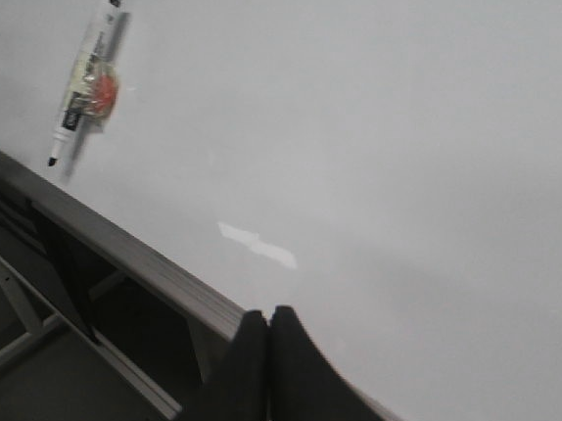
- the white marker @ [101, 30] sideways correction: Left: 124 mm
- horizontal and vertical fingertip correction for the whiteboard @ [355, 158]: Right: 46 mm, up: 9 mm
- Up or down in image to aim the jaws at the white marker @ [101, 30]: Up
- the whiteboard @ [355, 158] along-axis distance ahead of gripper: 149 mm
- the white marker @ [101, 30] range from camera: 363 mm
